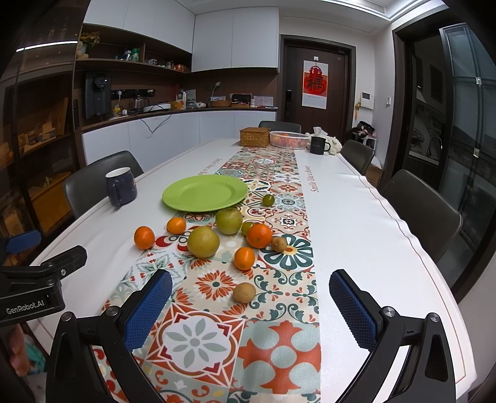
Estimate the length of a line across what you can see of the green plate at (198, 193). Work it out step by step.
Actual size ≈ 21.6 cm
Edge pixels: (162, 195), (247, 190)
Size in the image = √((247 - 162)² + (195 - 190)²) = 85 px
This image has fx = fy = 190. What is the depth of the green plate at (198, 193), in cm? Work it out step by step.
Depth = focal length · actual size / size in the image = 190 · 21.6 / 85 = 48.3 cm
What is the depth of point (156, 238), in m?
0.329
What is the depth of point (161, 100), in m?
1.776
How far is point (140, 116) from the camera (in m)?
1.090
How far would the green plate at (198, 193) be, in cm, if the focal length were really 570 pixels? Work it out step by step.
Depth = focal length · actual size / size in the image = 570 · 21.6 / 85 = 144.8 cm
